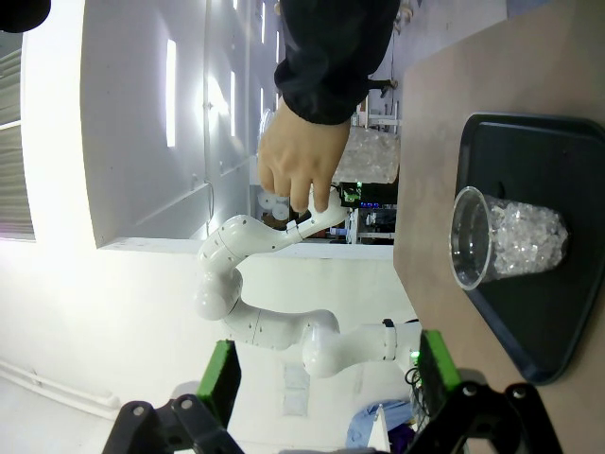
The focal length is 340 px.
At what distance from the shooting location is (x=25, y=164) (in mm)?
1707

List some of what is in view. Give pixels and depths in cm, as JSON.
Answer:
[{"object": "short cup", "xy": [501, 237], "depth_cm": 24.2}, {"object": "tray", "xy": [558, 152], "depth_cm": 26.3}]

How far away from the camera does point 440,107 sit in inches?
23.72

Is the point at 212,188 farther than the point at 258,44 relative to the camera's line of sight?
No

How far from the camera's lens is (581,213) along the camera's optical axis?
0.233m

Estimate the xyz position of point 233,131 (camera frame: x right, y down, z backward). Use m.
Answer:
(-1.159, -1.741, -5.258)

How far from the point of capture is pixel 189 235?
12.068ft

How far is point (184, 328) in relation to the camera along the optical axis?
202.2 cm

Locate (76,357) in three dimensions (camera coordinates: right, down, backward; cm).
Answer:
(-182.1, 95.0, -215.2)

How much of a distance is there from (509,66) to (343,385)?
2.333 meters

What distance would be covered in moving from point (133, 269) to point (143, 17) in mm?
2063

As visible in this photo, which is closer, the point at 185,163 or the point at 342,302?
the point at 342,302

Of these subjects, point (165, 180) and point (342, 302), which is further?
point (165, 180)

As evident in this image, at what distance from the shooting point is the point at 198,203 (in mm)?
3913

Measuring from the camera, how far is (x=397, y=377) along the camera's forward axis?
7.372ft

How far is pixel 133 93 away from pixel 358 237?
236.2 cm

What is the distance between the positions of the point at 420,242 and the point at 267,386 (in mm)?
1966

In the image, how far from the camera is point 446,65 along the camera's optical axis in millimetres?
545
